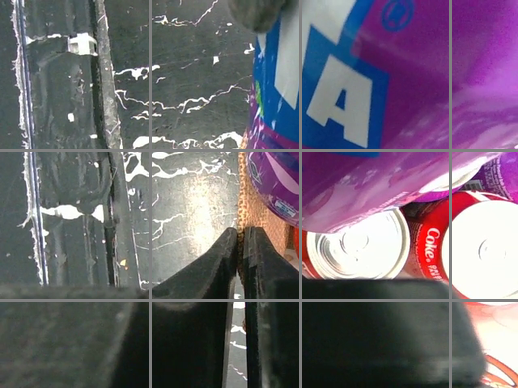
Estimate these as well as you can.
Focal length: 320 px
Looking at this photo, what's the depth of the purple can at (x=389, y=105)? 0.052 metres
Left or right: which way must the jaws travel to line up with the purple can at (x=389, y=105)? Right
